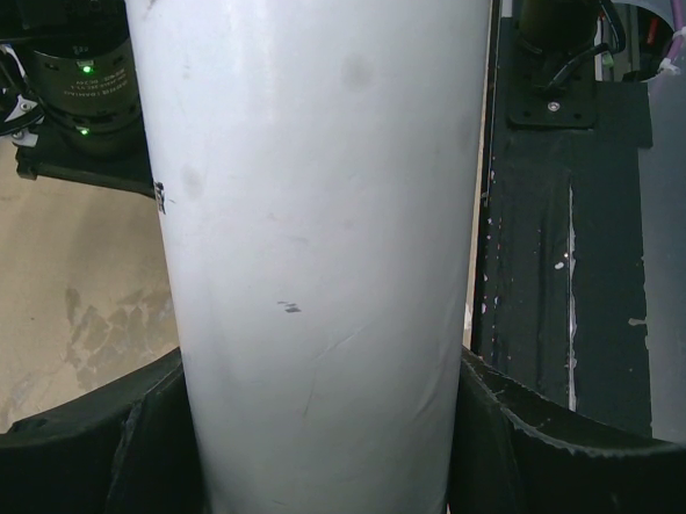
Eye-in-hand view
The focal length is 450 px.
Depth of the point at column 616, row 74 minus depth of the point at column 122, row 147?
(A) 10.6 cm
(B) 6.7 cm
A
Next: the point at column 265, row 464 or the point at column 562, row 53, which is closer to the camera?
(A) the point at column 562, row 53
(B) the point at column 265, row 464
B
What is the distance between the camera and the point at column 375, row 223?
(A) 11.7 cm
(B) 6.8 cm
B
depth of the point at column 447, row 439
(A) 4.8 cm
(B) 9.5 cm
B
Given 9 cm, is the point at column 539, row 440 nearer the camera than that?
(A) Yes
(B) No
A
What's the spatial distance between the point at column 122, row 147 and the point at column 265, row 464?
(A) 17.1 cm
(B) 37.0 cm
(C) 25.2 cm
C
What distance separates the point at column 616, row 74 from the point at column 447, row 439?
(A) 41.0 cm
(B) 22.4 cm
A
